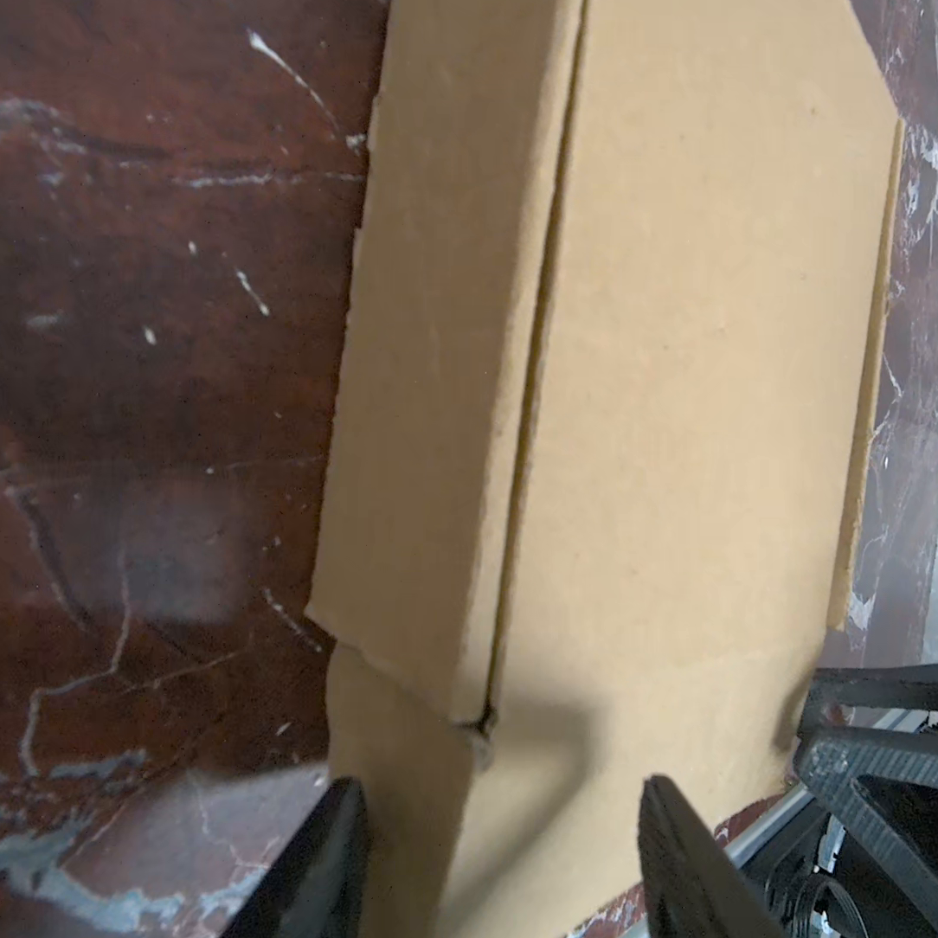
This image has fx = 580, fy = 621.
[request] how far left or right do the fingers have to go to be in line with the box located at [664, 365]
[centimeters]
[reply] 3.1 centimeters right
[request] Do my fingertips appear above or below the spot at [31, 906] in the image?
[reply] above
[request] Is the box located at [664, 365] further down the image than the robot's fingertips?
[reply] no
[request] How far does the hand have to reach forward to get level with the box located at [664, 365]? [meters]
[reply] 0.042 meters
